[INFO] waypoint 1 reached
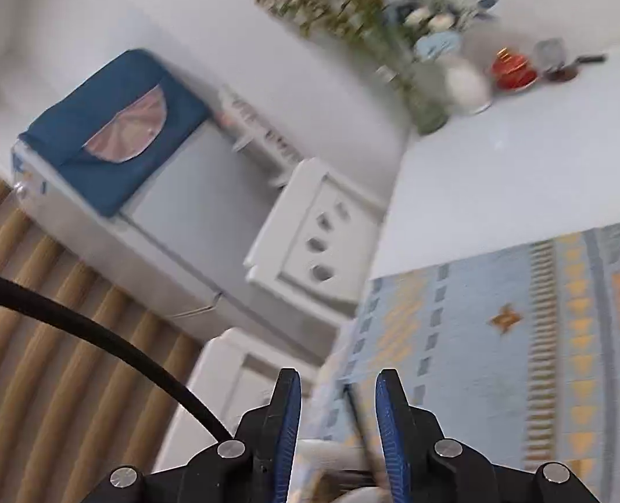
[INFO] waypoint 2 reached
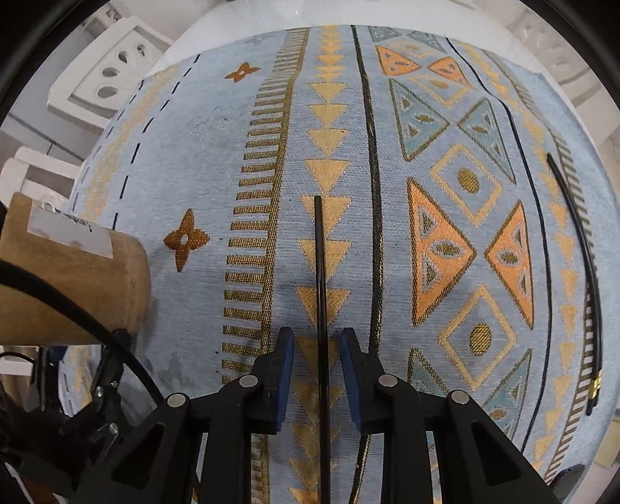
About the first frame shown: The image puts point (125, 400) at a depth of 1336 mm.
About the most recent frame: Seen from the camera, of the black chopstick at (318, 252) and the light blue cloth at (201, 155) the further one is the light blue cloth.
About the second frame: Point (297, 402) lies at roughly 122 mm from the camera.
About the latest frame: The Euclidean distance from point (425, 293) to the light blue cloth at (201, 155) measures 187 mm.
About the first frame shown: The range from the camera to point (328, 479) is 284 mm.
